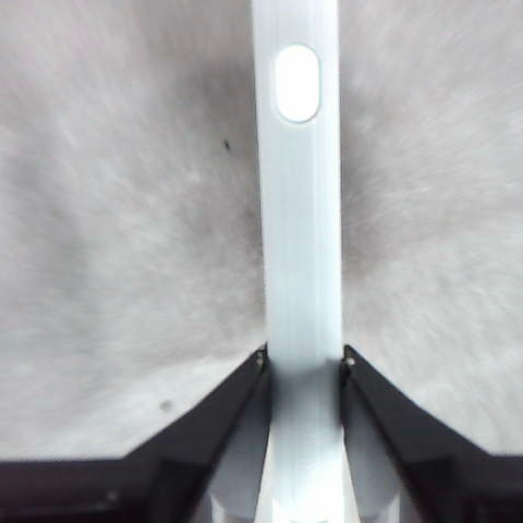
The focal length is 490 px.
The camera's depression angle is 86 deg.
